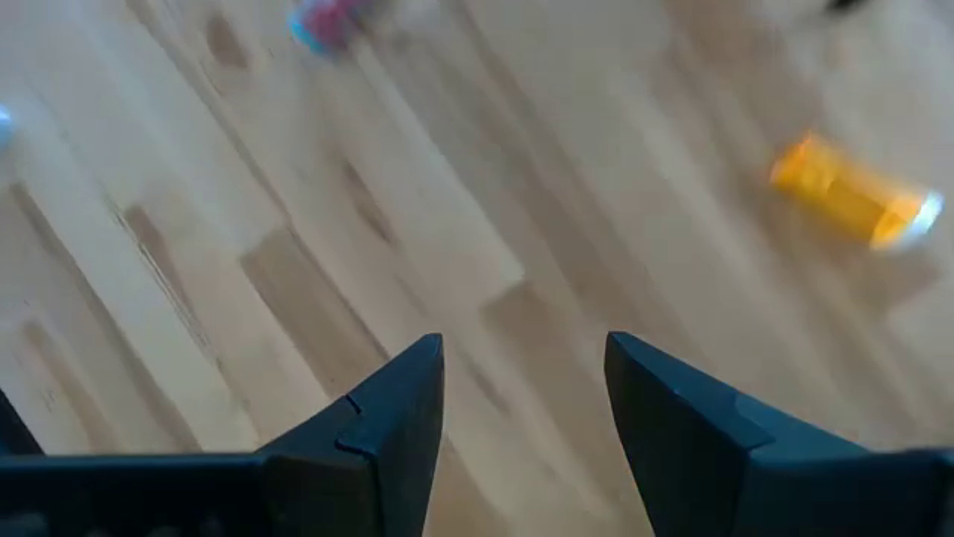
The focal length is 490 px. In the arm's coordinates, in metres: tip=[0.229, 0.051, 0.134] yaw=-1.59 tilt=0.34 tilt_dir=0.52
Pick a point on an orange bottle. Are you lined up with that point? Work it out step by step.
Orange bottle: pixel (850, 190)
Going straight down, the gripper lands at: (559, 286)
Error right in the picture ~ 0.141 m
Error up in the picture ~ 0.050 m
Picture right, in the arm's axes = (cos(yaw), sin(yaw)) = (cos(-1.59), sin(-1.59)) = (-0.019, -1.000)
Picture up, in the arm's axes = (-sin(yaw), cos(yaw)) = (1.000, -0.019)
Move = error right * picture right + error up * picture up = 0.141 * (-0.019, -1.000) + 0.050 * (1.000, -0.019) = (0.047, -0.142) m
New position = tip + move = (0.229, 0.051) + (0.047, -0.142) = (0.276, -0.091) m
Length of the move = sqrt(0.047**2 + (-0.142)**2) = 0.150 m
Lined up (within 0.02 m)? 0.150 >= 0.02, so no
